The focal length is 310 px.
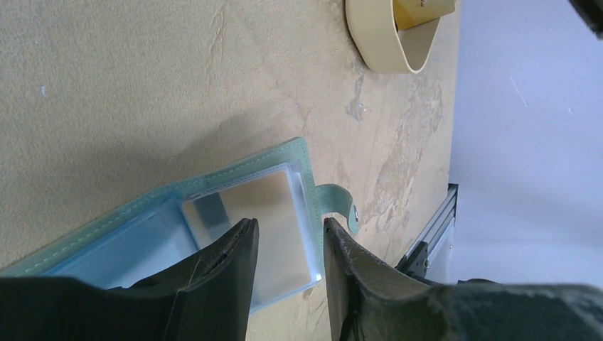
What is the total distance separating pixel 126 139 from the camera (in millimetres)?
134

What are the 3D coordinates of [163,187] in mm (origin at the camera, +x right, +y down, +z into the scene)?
(-70, 7, 150)

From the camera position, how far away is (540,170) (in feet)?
1.746

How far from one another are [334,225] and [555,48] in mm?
544

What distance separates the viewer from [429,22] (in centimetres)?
29.9

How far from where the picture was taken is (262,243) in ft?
0.564

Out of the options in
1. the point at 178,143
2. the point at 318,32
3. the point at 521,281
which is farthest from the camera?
the point at 521,281

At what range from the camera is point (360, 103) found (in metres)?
0.289

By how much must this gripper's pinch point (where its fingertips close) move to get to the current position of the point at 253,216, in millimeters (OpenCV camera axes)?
(-20, -2, 15)

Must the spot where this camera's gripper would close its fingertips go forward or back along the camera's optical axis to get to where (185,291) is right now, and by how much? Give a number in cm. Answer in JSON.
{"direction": "back", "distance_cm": 8.7}

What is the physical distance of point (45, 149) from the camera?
0.112 meters

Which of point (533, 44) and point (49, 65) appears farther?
point (533, 44)

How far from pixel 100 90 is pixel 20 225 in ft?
0.190

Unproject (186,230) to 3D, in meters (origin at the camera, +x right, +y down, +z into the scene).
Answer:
(-0.062, 0.030, 0.159)

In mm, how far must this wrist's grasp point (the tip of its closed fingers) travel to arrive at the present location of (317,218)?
42

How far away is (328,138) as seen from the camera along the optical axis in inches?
10.05

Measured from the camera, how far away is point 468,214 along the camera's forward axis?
64.9cm

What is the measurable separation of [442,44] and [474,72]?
137 mm

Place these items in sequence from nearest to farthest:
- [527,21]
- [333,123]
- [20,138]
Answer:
1. [20,138]
2. [333,123]
3. [527,21]

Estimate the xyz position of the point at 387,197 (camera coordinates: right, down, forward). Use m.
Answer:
(0.099, 0.029, 0.375)

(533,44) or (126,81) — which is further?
(533,44)

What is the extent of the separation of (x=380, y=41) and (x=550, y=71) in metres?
0.411

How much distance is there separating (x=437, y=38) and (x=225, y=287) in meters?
0.462

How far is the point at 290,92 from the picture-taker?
21.1cm

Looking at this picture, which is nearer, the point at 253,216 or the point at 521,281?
the point at 253,216

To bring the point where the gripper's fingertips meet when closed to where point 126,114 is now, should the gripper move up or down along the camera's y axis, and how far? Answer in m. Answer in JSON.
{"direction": "up", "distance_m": 0.051}

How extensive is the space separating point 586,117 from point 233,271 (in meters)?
0.604
